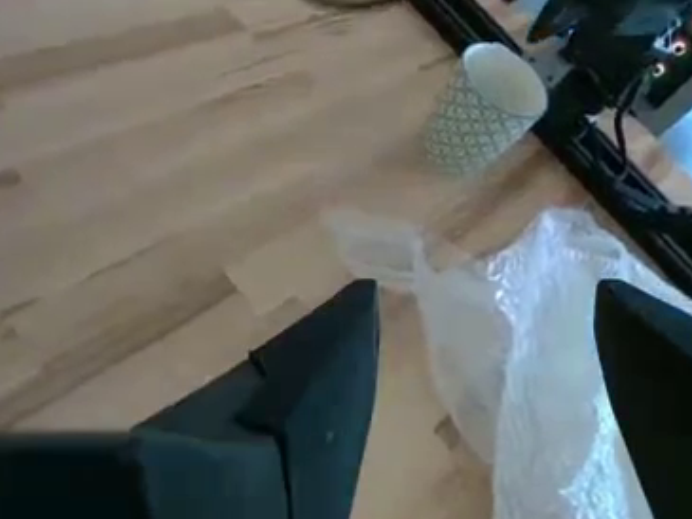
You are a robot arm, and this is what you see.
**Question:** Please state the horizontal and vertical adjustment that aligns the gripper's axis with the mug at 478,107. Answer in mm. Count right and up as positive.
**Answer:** [23, -43]

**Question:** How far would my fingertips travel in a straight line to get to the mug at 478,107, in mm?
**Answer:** 418

